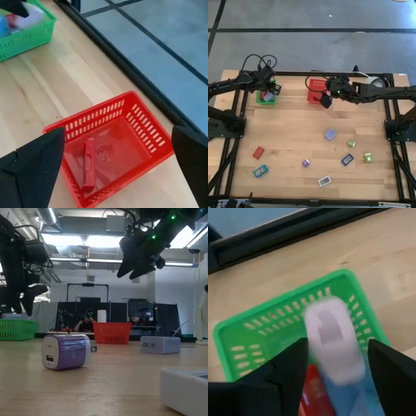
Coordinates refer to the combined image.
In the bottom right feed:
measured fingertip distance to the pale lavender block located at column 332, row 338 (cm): 3.0
